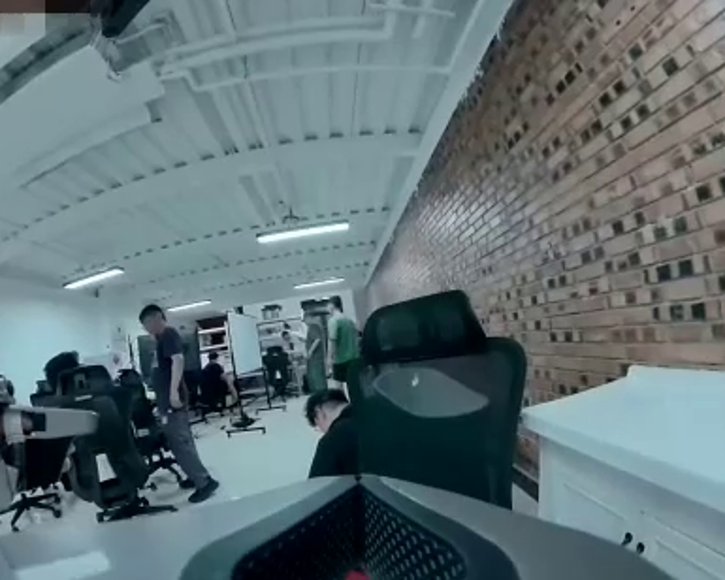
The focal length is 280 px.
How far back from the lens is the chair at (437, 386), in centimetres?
68.8 centimetres
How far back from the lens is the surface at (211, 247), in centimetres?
410.0 centimetres
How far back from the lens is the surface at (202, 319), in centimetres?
470.1 centimetres
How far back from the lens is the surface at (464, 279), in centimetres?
201.0 centimetres
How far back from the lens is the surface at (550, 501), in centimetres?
53.0 centimetres
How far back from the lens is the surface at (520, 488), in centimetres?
133.3 centimetres
